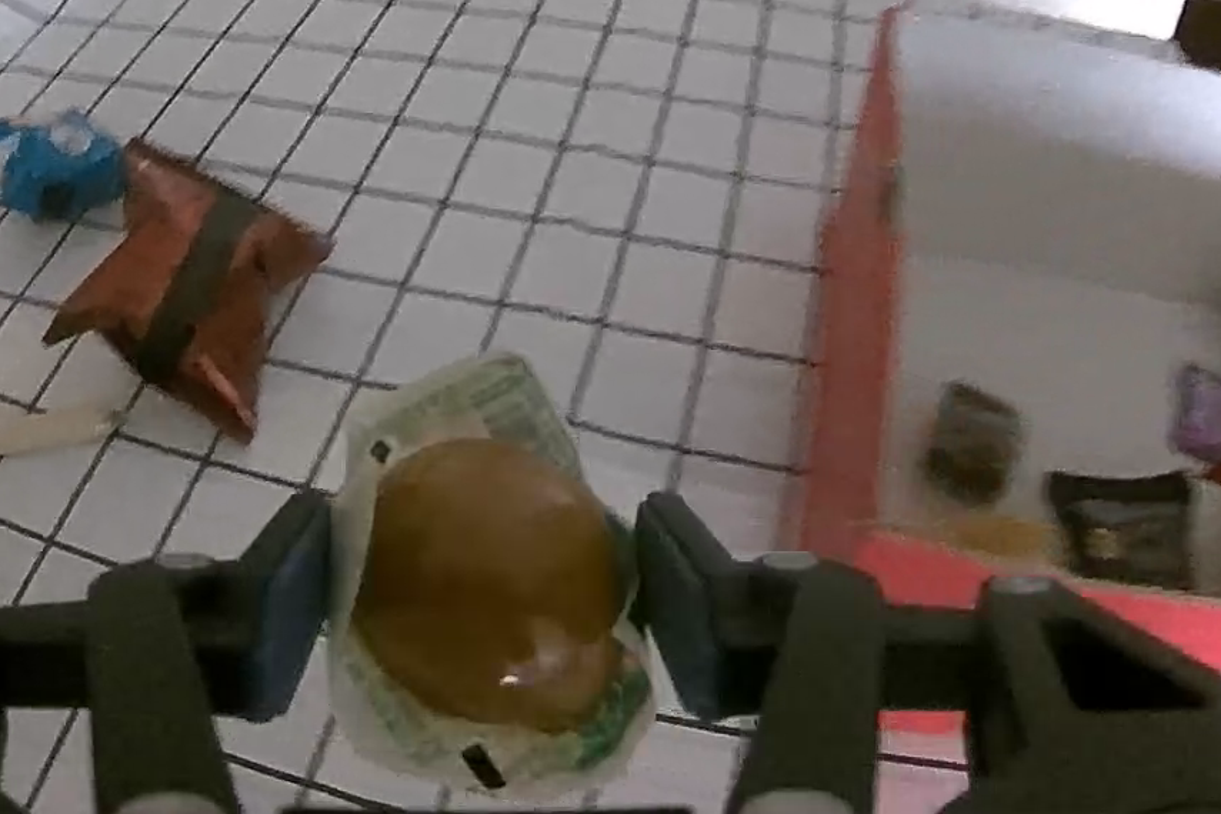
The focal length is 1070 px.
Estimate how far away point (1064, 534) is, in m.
0.29
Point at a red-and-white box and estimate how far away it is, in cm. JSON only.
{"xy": [1054, 213], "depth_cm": 36.7}
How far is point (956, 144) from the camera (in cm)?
36.1
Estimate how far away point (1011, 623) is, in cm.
7.8
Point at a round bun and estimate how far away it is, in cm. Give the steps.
Location: (491, 580)
Edges: (368, 556), (619, 610)
Size in pixels = √((619 - 368)² + (610 - 556)²) = 257 px
True size ≈ 3.0 cm
Depth = focal length · true size / size in pixels = 1070 · 3.0 / 257 = 12.5 cm
